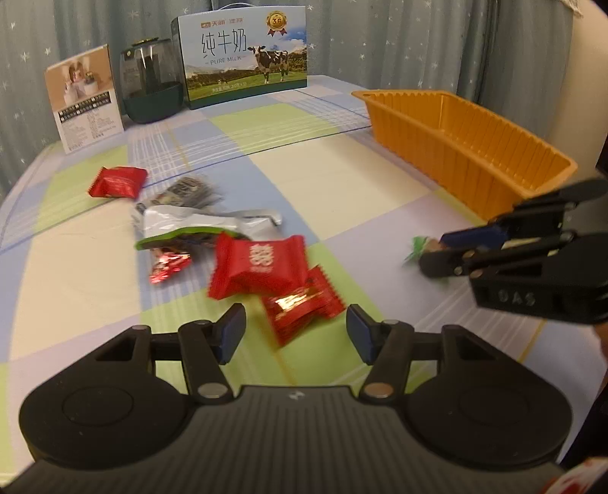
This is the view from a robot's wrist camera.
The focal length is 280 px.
Length of the straight line joining the point at 88,53 and the point at 406,213? Measure in inches. A rough figure will do. Leave out the unit. -> 23
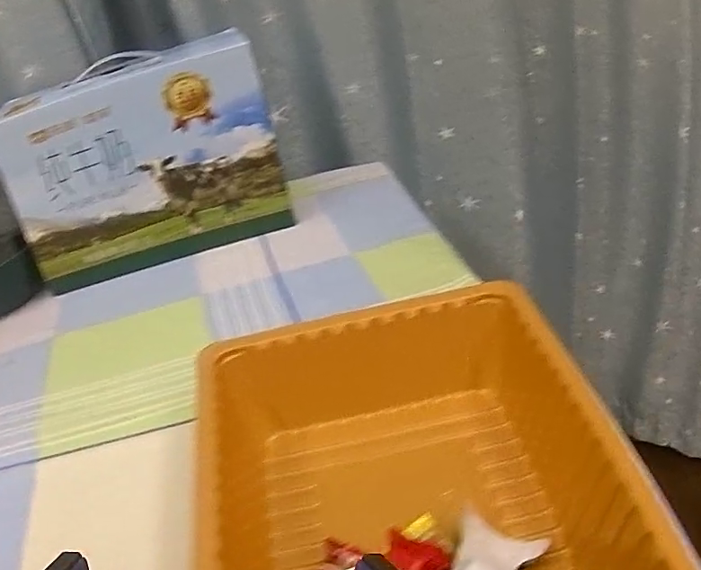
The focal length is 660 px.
Length of the straight line joining the point at 264,357 and the point at 543,400? Measure in inches. A rough figure will do. Leave out the unit. -> 7
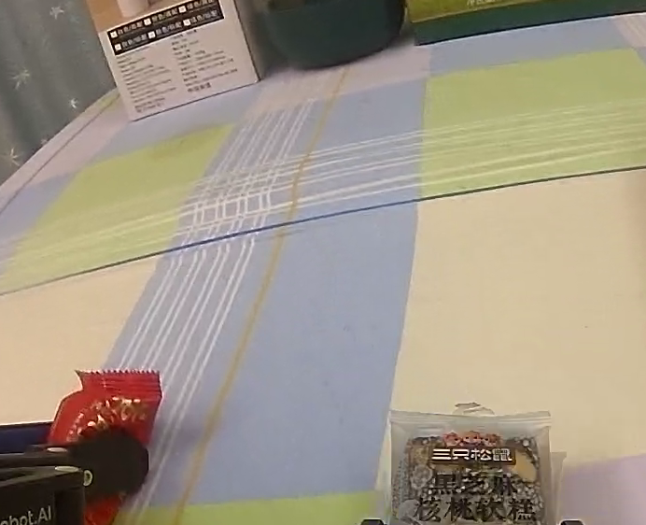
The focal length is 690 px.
Length of the straight line joining the point at 398,113 and the point at 427,499? Measure in inches. A rough figure will do. Leave out the unit. -> 13
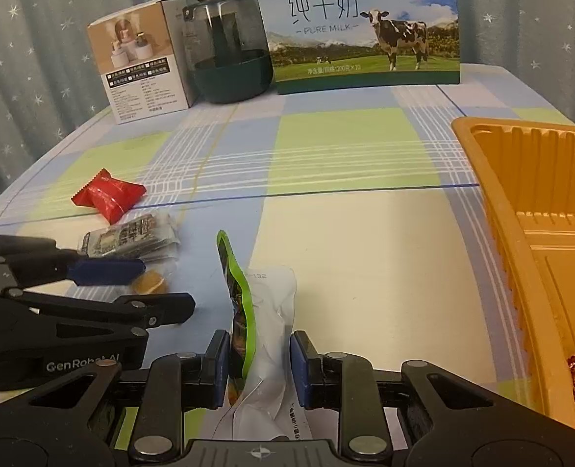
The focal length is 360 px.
Length of the straight line joining the point at 554,254 and the point at 401,221? Measure in inches. A rough figure will do. Leave out the unit. -> 5
